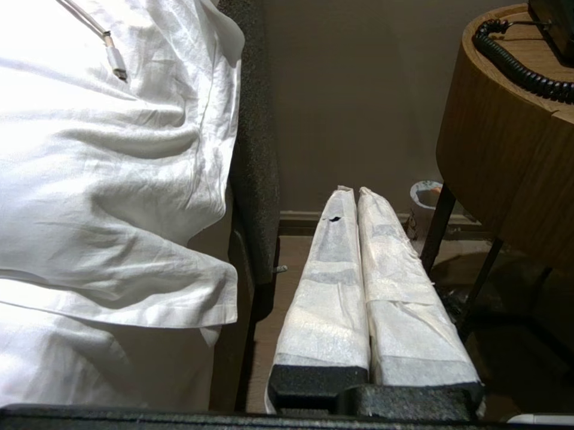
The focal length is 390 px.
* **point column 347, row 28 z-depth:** 68.4 cm
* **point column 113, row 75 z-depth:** 33.2 cm
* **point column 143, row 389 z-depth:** 31.0 cm
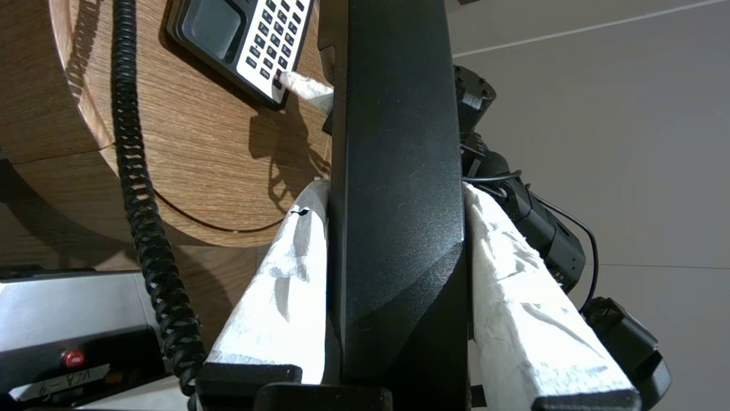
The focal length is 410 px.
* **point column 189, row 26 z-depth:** 37.5 cm
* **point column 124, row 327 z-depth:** 66.0 cm
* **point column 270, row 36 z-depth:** 45.8 cm
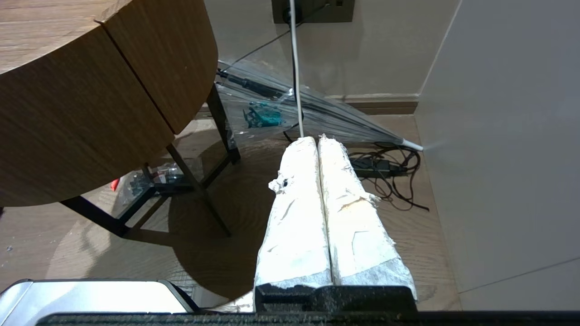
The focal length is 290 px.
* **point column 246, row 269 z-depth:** 70.8 cm
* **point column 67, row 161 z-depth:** 28.5 cm
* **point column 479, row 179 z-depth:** 54.9 cm
